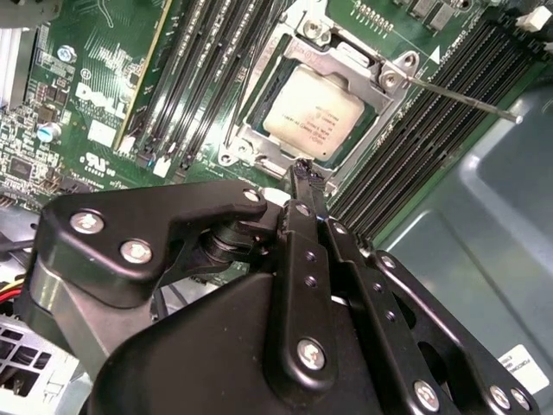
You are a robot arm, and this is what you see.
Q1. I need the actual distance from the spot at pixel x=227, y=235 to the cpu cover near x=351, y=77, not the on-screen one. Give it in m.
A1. 0.103 metres

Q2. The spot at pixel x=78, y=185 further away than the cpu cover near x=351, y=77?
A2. Yes.

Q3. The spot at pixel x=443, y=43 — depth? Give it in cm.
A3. It's about 16.6 centimetres away.

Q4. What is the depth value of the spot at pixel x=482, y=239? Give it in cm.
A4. Roughly 16.6 centimetres.

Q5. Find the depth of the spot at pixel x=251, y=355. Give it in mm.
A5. It's 65 millimetres away.

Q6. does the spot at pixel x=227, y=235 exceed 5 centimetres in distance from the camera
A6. Yes.

